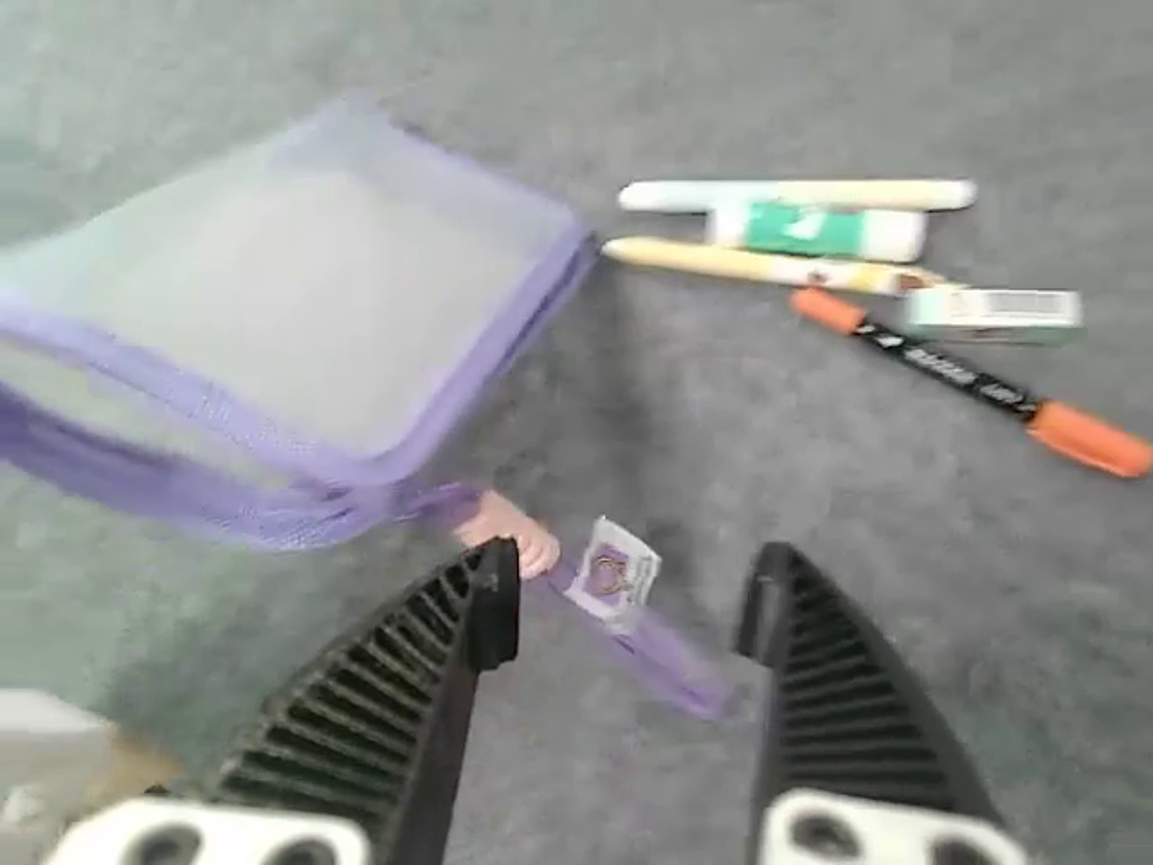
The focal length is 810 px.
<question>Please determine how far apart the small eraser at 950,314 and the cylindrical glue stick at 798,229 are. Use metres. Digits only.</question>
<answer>0.067</answer>
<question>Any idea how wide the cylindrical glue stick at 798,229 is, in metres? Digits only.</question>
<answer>0.018</answer>
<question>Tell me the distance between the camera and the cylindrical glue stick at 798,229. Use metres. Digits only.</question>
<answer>0.326</answer>
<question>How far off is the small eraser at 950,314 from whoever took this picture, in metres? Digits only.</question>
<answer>0.311</answer>
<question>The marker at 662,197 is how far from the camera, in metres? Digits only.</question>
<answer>0.349</answer>
